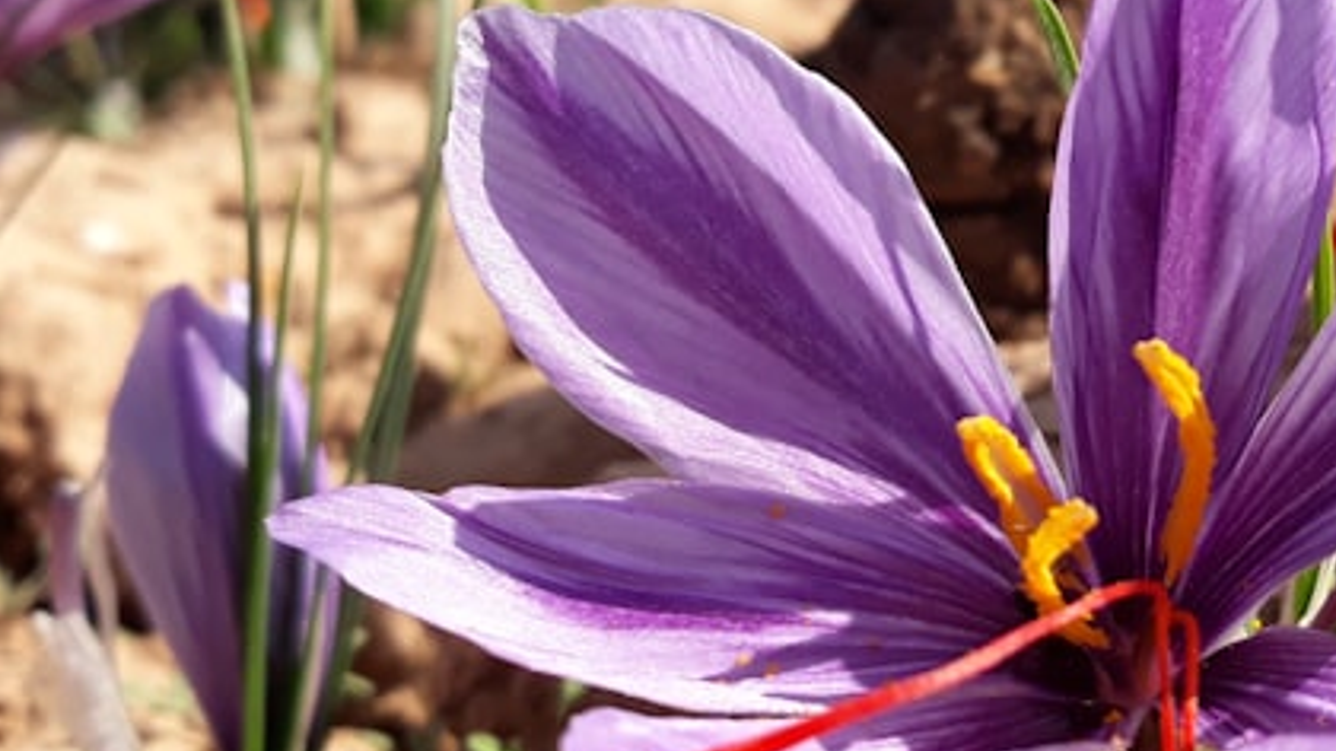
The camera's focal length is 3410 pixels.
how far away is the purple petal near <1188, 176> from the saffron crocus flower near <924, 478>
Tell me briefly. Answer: Looks like 1.9 cm.
